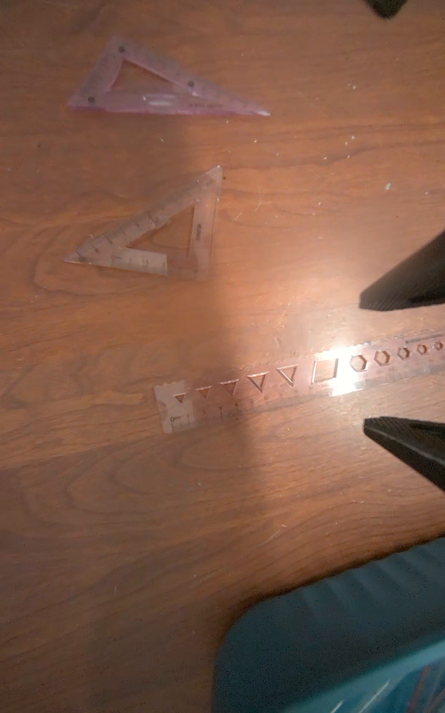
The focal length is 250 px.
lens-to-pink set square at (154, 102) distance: 18 centimeters
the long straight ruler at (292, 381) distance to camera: 17 centimeters
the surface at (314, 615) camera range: 13 centimeters
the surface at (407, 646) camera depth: 10 centimeters
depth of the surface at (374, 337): 18 centimeters
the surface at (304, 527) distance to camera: 16 centimeters
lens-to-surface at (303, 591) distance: 15 centimeters
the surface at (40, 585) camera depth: 15 centimeters
